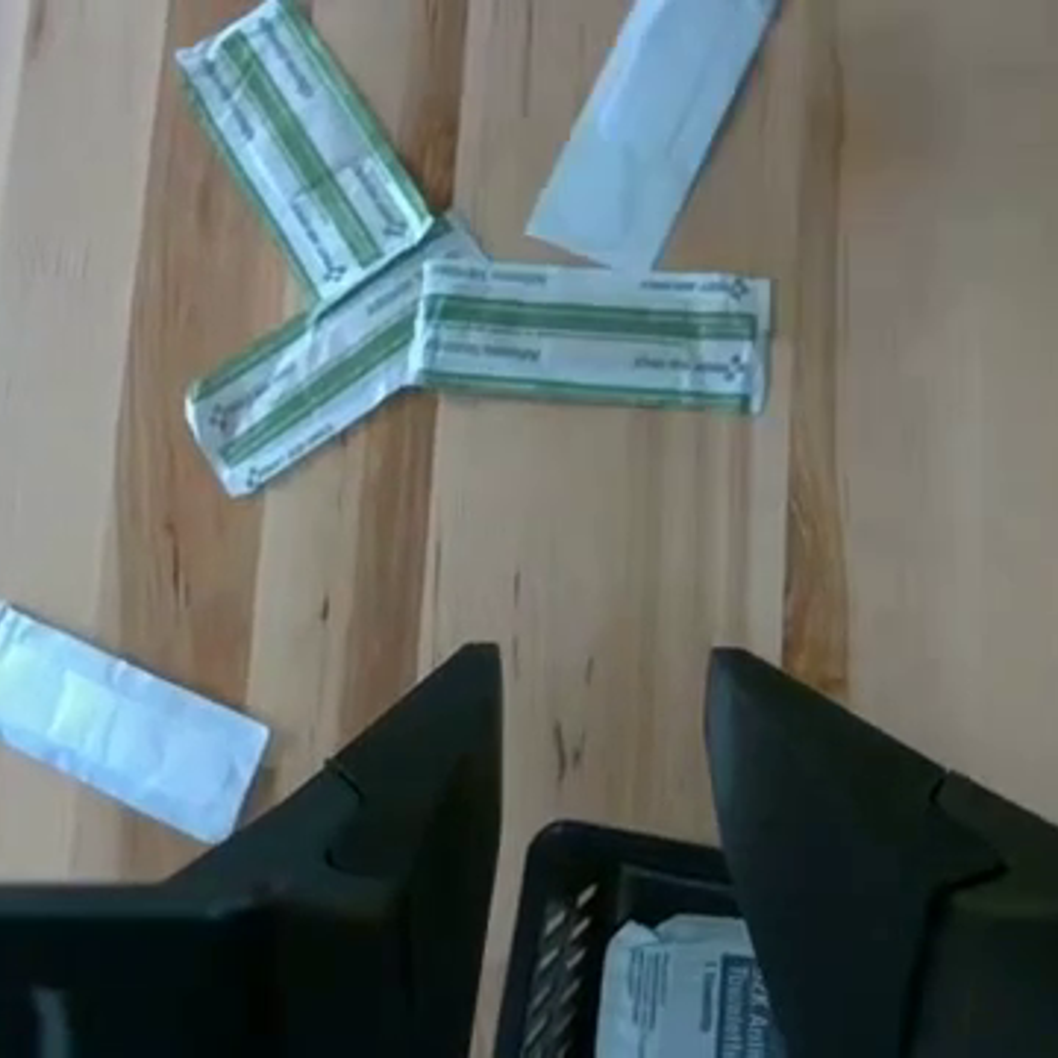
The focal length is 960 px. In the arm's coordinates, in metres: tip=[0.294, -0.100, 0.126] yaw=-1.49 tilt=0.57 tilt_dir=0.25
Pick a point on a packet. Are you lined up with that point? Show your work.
Packet: pixel (677, 980)
Spot straight below the gripper: (630, 726)
Error right in the image ≈ 0.009 m
Error up in the image ≈ -0.057 m
Image right, in the arm's axes = (cos(yaw), sin(yaw)) = (cos(-1.49), sin(-1.49)) = (0.081, -0.997)
Image up, in the arm's axes = (-sin(yaw), cos(yaw)) = (0.997, 0.081)
Move = error right × image right + error up × image up = 0.009 × (0.081, -0.997) + (-0.057) × (0.997, 0.081) = (-0.056, -0.014) m
Target = tip + move = (0.294, -0.100) + (-0.056, -0.014) = (0.238, -0.114) m
Length of the move = √((-0.056)² + (-0.014)²) = 0.058 m
Lined up (within 0.02 m)? 0.058 ≥ 0.02, so no
